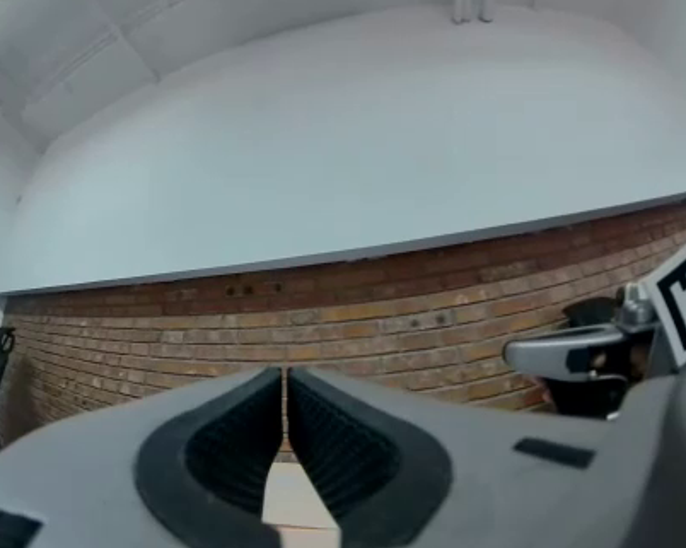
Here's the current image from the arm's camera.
distant one of the surface at x=98, y=301, the surface at x=389, y=204	The surface at x=98, y=301.
the surface at x=133, y=188 camera range	95 cm.
the surface at x=348, y=292 range from camera	87 cm.
